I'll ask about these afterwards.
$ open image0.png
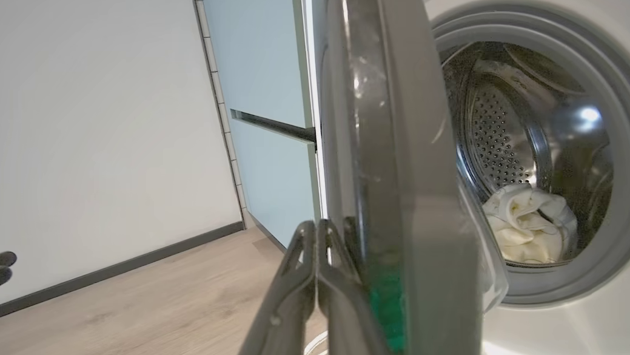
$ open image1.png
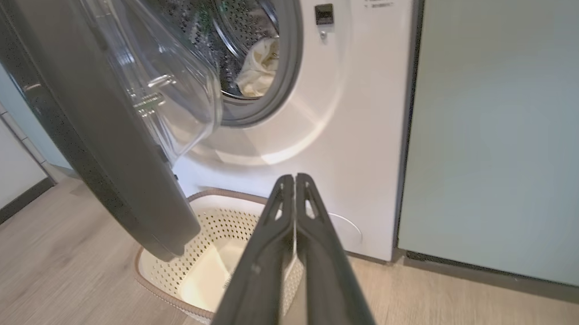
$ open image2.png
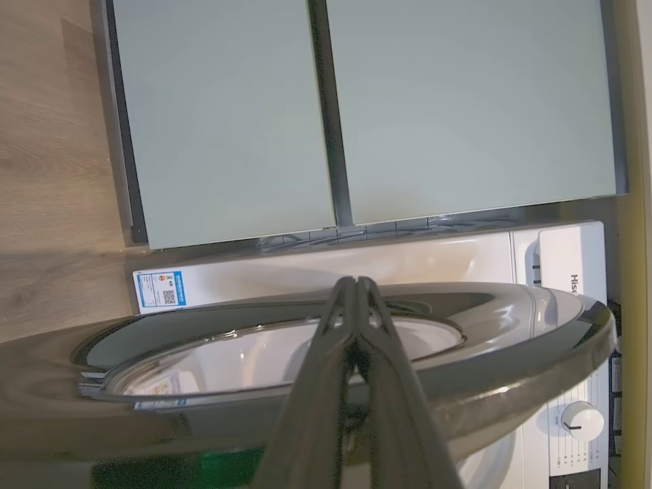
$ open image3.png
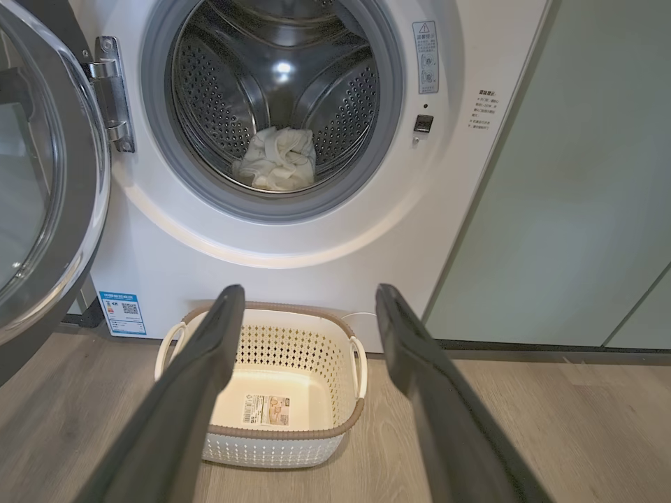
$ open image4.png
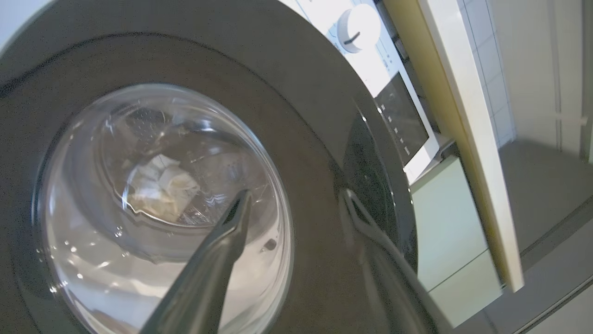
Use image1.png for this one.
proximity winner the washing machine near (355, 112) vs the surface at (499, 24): the surface at (499, 24)
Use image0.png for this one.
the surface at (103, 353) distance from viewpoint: 71 cm
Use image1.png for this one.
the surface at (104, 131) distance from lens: 15 cm
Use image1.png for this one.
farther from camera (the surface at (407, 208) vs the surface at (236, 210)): the surface at (236, 210)
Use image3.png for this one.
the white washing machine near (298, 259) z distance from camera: 56 cm
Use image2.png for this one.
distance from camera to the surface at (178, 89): 60 cm
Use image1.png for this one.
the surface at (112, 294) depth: 64 cm
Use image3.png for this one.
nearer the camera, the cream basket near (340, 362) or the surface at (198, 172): the surface at (198, 172)
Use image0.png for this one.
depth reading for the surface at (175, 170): 111 cm
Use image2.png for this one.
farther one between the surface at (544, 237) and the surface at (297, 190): the surface at (297, 190)
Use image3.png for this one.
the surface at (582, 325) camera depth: 70 cm
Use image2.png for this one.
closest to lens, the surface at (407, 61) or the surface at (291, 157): the surface at (407, 61)
